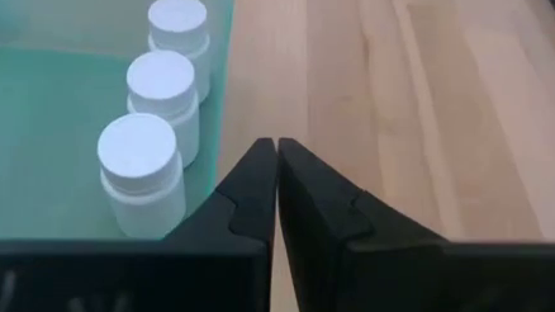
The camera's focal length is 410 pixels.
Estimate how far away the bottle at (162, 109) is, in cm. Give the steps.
Physical size ≈ 3.9 cm
Edges: (127, 109), (198, 109)
Apparent size = 198 - 127 = 71 px
Depth = focal length * physical size / apparent size = 410 * 3.9 / 71 = 22.5 cm
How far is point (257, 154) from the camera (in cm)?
9.5
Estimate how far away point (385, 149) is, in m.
0.279
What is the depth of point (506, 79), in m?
0.329
